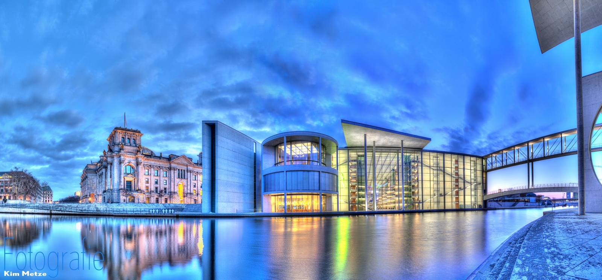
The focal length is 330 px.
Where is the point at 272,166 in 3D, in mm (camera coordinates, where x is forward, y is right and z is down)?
(50594, -4373, 4025)

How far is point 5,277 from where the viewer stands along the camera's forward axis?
6891 mm

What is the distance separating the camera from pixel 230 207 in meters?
43.5

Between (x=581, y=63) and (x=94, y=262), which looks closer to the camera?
(x=94, y=262)

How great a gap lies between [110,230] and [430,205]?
189 feet

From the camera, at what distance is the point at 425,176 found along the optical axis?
6312 centimetres

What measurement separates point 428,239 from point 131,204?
66.3 m

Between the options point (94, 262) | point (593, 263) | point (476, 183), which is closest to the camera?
point (593, 263)

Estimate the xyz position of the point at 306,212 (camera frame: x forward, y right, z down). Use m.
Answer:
(43.12, 0.67, 9.50)

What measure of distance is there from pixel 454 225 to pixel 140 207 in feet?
171

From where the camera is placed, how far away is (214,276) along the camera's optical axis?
676cm

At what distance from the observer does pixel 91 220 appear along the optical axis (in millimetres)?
31266

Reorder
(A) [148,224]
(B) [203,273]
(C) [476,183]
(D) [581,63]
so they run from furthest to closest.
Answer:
(C) [476,183] > (A) [148,224] > (D) [581,63] > (B) [203,273]

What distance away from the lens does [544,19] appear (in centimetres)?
2438

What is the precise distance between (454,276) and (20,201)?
299ft

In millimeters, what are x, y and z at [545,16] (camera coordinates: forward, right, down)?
(24141, 17976, -9078)

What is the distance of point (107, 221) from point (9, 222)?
780 cm

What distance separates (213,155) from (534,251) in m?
38.5

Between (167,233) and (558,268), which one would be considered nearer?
(558,268)

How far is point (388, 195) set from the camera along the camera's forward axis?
197ft

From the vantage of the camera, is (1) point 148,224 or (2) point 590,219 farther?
(1) point 148,224

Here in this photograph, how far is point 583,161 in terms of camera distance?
61.5ft

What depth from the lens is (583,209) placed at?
1800 centimetres
